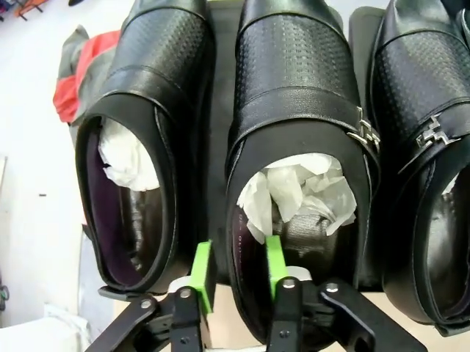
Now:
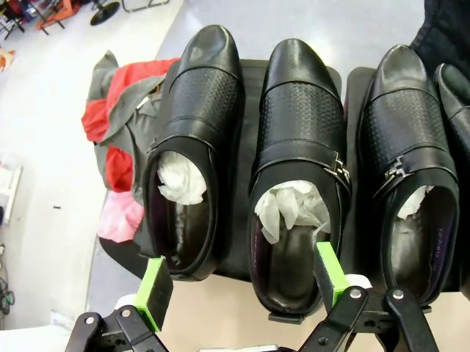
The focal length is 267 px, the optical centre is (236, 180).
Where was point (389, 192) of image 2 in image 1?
[425, 165]
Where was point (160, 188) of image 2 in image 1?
[106, 170]
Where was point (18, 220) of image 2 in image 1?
[6, 213]
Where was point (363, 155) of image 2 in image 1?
[379, 115]
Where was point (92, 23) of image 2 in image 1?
[70, 4]
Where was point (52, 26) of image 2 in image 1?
[30, 12]
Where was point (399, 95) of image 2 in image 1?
[420, 38]
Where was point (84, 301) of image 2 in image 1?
[76, 291]
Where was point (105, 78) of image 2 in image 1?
[74, 53]
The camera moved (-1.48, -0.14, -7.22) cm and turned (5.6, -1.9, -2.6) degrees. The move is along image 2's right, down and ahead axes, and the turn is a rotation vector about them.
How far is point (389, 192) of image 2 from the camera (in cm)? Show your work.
Match in image 1: (425, 165)
Lens distortion: too large to triangulate
Depth ≈ 19.0 cm
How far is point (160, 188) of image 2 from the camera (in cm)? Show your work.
Match in image 1: (106, 170)
Lens distortion: too large to triangulate
Depth ≈ 25.2 cm
